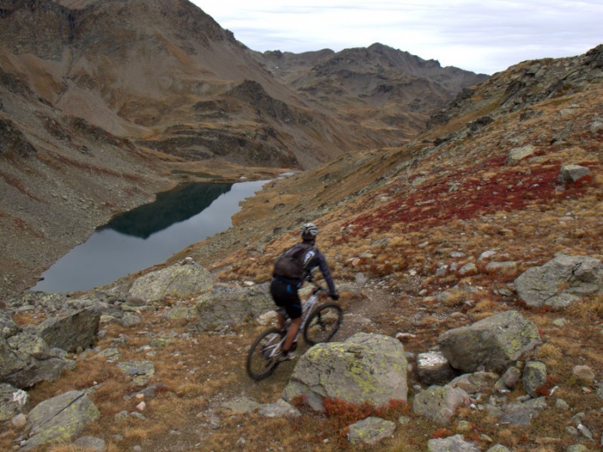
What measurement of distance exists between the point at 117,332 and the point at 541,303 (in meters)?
14.3

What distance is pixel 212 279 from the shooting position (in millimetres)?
23219

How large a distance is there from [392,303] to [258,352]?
5.81 meters

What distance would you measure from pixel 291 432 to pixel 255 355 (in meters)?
2.47

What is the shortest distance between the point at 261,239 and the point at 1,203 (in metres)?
45.3

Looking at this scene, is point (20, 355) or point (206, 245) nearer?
point (20, 355)

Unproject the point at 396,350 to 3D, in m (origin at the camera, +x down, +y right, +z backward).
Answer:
(3.01, 2.29, -9.56)

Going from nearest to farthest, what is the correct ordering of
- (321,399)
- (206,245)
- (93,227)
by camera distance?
(321,399) < (206,245) < (93,227)

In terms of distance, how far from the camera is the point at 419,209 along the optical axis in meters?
24.4

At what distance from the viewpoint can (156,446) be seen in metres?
8.05

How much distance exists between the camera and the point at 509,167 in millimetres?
26797

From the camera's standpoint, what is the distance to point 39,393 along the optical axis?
9.71 m

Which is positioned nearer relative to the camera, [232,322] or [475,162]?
[232,322]

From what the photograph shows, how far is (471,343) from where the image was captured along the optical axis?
9.48 metres

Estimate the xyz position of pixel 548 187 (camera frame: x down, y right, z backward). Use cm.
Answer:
(-204, 1322, -2120)

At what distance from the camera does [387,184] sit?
39.6 meters

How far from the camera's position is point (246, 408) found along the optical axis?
921cm

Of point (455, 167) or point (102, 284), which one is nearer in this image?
point (455, 167)

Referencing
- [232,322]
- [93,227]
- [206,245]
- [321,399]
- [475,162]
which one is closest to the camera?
[321,399]

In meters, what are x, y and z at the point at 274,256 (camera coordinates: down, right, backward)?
(2.06, -1.80, -26.69)

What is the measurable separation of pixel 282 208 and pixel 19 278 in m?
43.6

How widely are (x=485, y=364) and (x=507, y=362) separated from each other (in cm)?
48

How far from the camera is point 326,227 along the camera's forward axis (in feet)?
103
